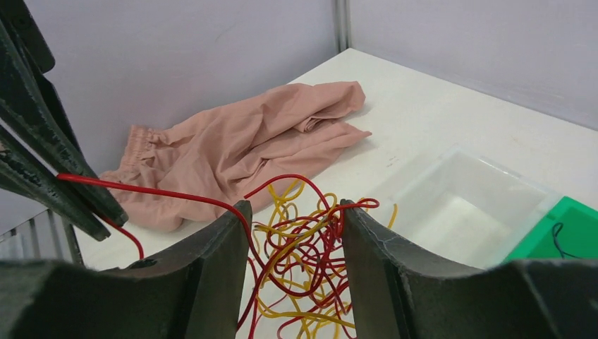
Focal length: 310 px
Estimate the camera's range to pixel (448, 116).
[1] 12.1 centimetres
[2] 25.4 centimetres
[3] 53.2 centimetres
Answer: 3
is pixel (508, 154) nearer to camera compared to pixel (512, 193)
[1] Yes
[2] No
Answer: 2
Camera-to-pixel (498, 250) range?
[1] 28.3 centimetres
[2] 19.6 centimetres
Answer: 1
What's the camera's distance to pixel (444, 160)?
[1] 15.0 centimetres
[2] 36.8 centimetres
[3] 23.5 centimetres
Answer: 2
